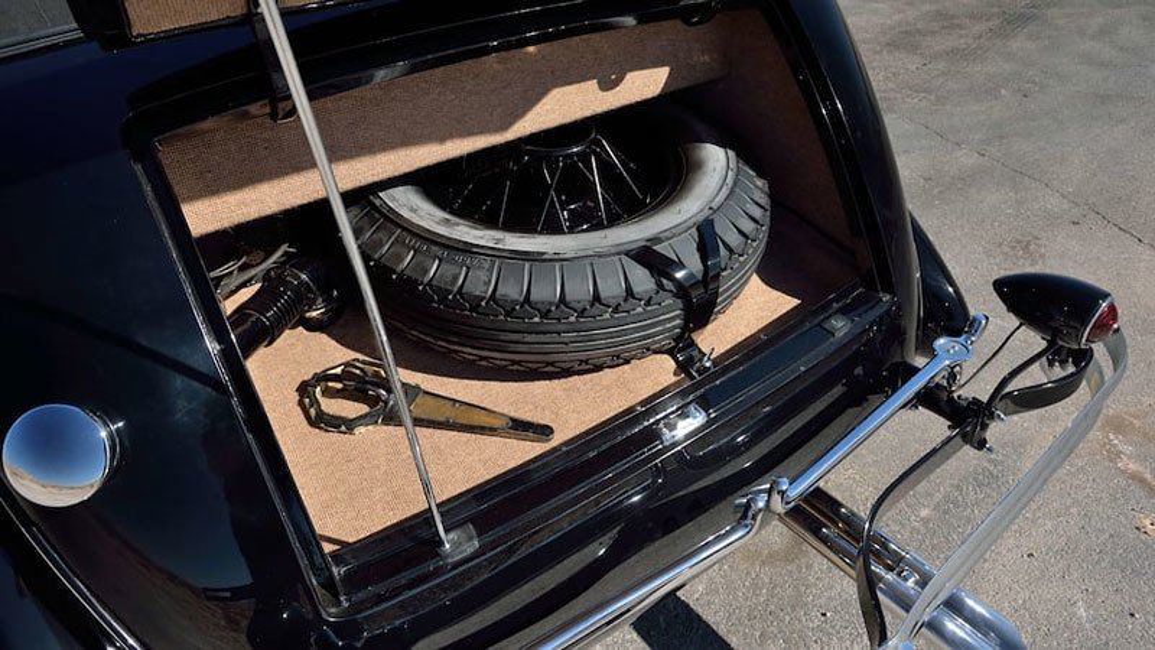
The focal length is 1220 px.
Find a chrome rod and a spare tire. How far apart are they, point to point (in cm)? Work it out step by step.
Chrome rod: at (879, 415), depth: about 178.0 cm
Spare tire: at (565, 243), depth: about 184.3 cm
Difference in the image plane: about 52.4 cm
Depth difference = 184.3 - 178.0 = 6.3 cm
Distance = sqrt(difference in the image plane^2 + depth difference^2) = sqrt(52.4^2 + 6.3^2) = 52.8 cm
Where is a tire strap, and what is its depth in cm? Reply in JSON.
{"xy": [690, 293], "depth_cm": 181.9}
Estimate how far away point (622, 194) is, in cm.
219.4
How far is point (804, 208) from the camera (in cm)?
217.1
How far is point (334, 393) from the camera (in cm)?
196.9
